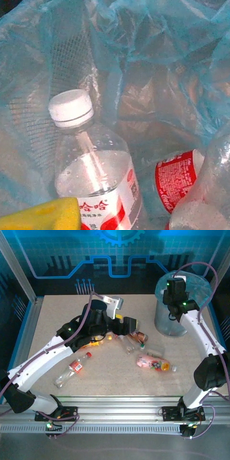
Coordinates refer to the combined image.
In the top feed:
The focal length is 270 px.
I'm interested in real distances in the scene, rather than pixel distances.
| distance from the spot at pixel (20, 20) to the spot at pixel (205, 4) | 12.8 cm |
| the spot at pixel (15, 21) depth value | 15.4 cm |
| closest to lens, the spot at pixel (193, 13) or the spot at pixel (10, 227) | the spot at pixel (10, 227) |
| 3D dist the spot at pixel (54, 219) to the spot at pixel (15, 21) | 11.7 cm |
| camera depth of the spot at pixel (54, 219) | 7.7 cm |
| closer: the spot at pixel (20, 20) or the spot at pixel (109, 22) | the spot at pixel (20, 20) |
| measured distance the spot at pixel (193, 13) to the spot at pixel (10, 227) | 17.8 cm |
